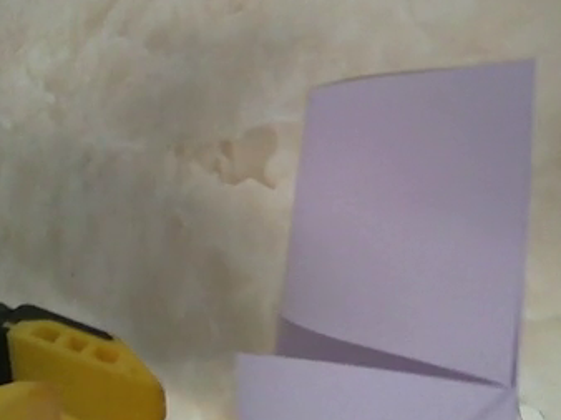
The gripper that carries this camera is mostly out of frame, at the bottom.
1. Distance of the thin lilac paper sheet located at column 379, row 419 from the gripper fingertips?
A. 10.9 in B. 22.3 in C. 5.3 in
C
